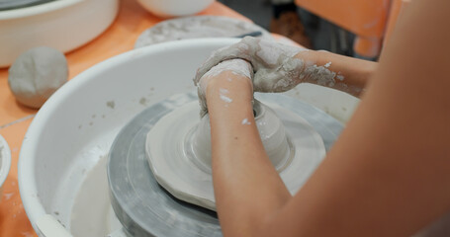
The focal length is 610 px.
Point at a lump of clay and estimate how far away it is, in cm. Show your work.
Location: (38, 75)
Opposite edges: (16, 98), (60, 52)
Apparent size = √((60 - 16)² + (98 - 52)²) = 64 px
Real size ≈ 10.5 cm
Distance from the camera = focal length · real size / apparent size = 610 · 10.5 / 64 = 100.1 cm
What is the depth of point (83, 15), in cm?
112.9
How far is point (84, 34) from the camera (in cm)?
116.6
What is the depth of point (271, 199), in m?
0.616
